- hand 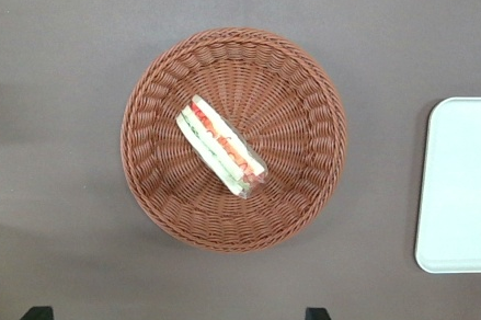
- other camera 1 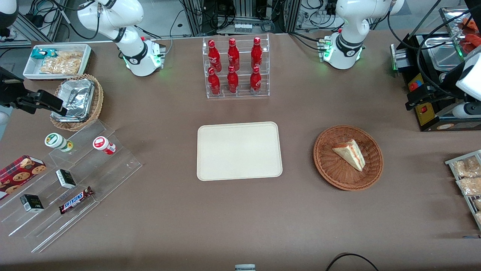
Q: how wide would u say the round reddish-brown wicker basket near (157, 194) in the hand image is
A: 29.3 cm
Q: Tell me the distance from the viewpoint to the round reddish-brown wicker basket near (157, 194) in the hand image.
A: 58.4 cm
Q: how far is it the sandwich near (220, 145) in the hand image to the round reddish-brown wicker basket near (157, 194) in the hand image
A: 13.0 cm
